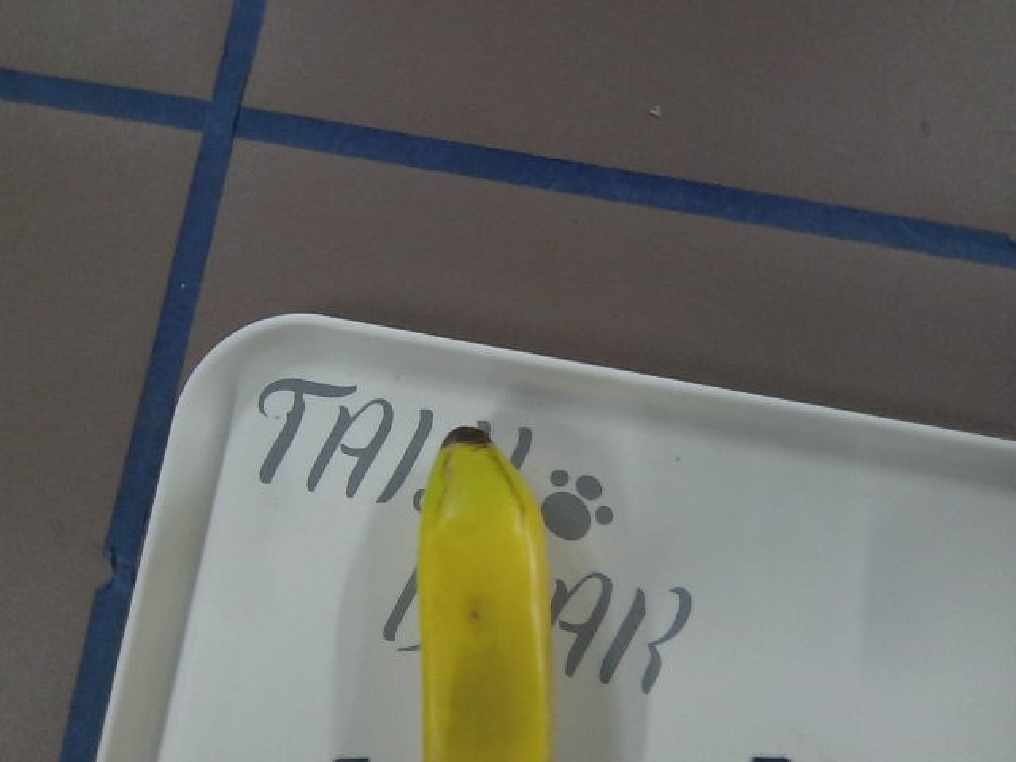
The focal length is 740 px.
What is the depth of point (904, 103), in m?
0.216
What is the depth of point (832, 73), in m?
0.217
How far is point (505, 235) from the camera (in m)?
0.215
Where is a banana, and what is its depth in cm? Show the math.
Position in the image: (481, 575)
Opposite edges: (420, 597), (548, 593)
Span in the image = √((548 − 420)² + (597 − 593)²) = 128 px
Actual span ≈ 3.0 cm
Distance from the camera = focal length × actual span / span in the image = 740 × 3.0 / 128 = 17.3 cm
